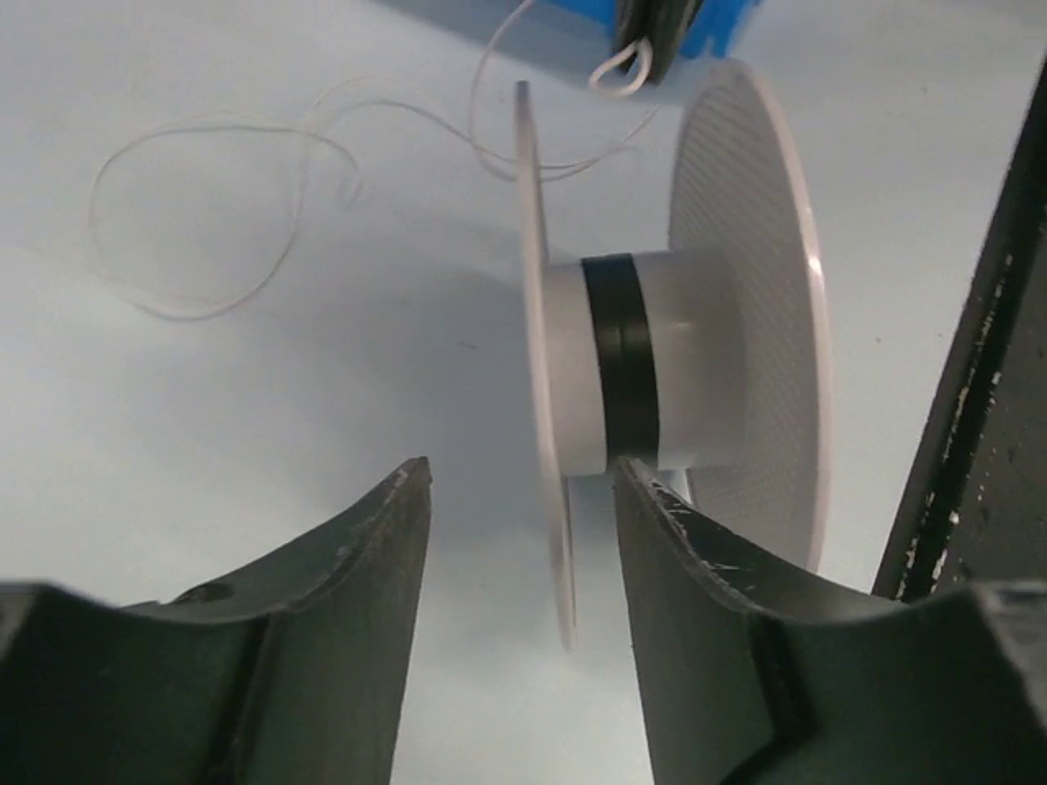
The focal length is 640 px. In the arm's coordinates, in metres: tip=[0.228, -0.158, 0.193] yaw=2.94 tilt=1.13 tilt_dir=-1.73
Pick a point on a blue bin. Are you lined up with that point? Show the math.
Blue bin: pixel (717, 28)
Spot straight below the gripper: (561, 520)
Gap right in the image: about 0.092 m
Gap up in the image: about 0.261 m
Image right, in the arm's axes = (cos(yaw), sin(yaw)) = (cos(2.94), sin(2.94)) = (-0.980, 0.200)
Image up, in the arm's axes = (-sin(yaw), cos(yaw)) = (-0.200, -0.980)
Move = gap right * image right + gap up * image up = 0.092 * (-0.980, 0.200) + 0.261 * (-0.200, -0.980) = (-0.142, -0.237) m
New position = tip + move = (0.228, -0.158) + (-0.142, -0.237) = (0.086, -0.395) m
Length of the move = sqrt((-0.142)^2 + (-0.237)^2) = 0.276 m
Lined up (within 0.02 m)? 0.276 >= 0.02, so no
